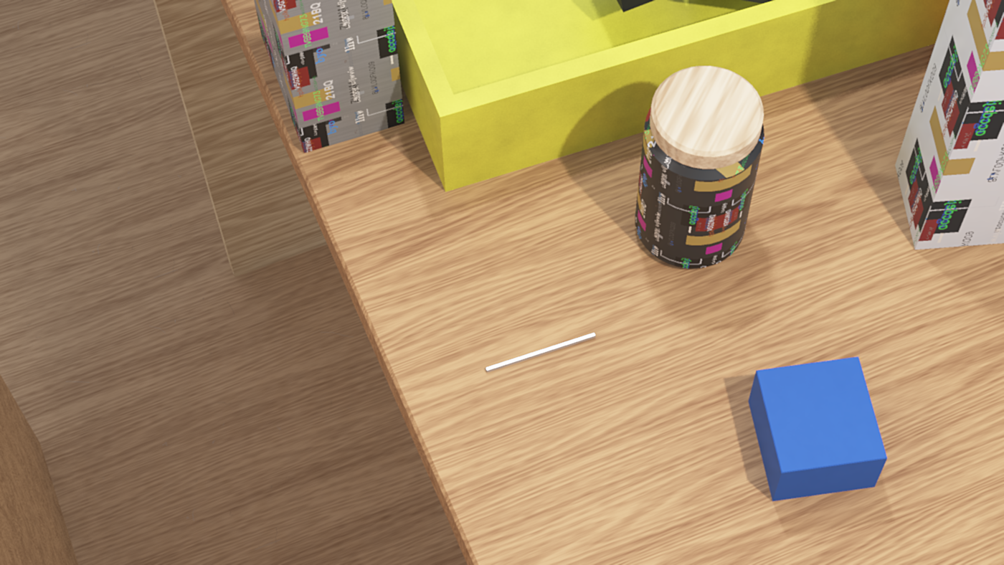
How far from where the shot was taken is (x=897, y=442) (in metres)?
0.922

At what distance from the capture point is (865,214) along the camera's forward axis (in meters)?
0.996

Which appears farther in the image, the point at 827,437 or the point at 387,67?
the point at 387,67

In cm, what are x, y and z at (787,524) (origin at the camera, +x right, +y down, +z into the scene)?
(15.0, 12.7, 89.9)

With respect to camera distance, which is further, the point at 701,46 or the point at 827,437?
the point at 701,46

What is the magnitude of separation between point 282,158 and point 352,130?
917 mm

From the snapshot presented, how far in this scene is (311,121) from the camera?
3.272 feet

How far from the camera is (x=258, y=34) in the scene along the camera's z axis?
106.8 cm

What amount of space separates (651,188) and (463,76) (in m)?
0.175

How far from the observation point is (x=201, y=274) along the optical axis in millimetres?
2083

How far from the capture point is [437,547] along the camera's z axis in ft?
6.238

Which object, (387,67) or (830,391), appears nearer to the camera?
(830,391)

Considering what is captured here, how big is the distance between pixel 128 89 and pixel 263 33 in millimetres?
1233

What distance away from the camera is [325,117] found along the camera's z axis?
0.999m

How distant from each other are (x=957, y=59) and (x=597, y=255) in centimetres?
23.0

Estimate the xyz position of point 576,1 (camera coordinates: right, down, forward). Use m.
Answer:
(0.047, -0.176, 1.074)

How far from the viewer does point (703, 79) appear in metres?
0.902
